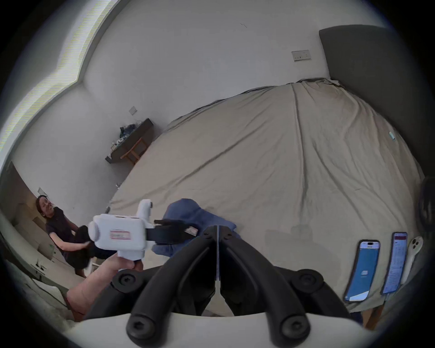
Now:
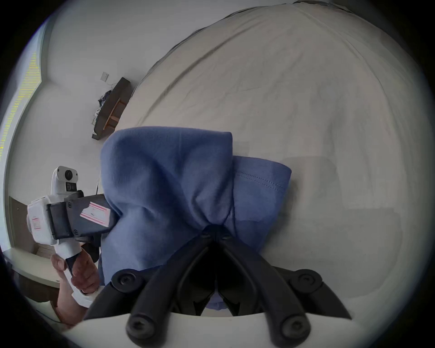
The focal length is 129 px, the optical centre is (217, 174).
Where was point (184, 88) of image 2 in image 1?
[212, 174]
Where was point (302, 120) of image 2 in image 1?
[259, 210]
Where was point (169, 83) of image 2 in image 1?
[199, 161]
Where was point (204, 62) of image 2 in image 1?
[224, 157]
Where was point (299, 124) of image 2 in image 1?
[257, 211]
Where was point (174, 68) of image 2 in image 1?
[201, 144]
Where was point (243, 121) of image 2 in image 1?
[239, 207]
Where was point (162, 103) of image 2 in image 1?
[195, 177]
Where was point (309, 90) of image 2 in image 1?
[266, 197]
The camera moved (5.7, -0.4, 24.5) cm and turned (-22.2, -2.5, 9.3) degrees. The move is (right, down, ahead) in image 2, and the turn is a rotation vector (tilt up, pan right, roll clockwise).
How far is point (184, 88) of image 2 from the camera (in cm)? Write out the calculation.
Same point in image 1: (212, 174)
Lens distortion: too large to triangulate
Depth by eye ≈ 23.6 cm
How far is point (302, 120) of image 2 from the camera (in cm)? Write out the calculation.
Same point in image 1: (259, 210)
Lens distortion: too large to triangulate
Depth by eye ≈ 9.5 cm
